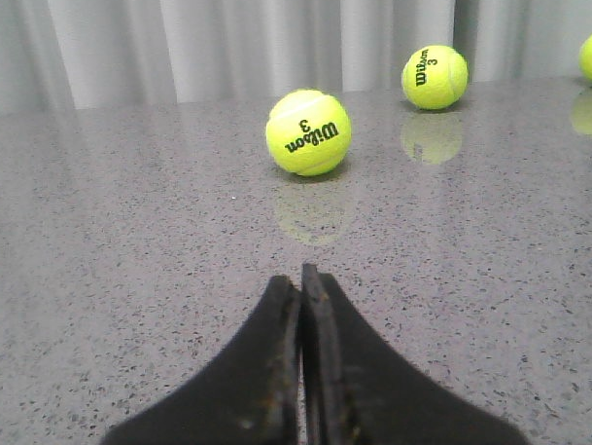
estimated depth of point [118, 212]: 35.0 cm
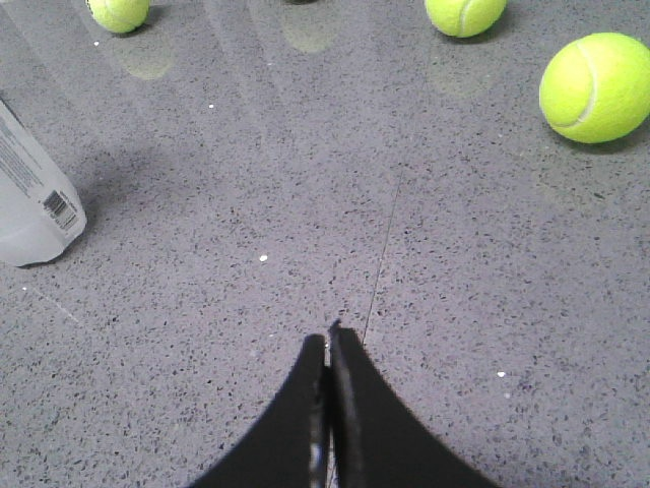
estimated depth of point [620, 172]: 31.1 cm
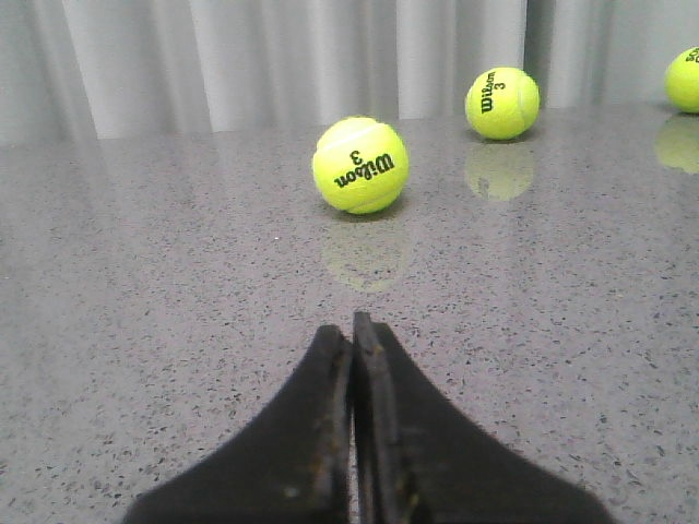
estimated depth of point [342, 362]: 9.4 cm
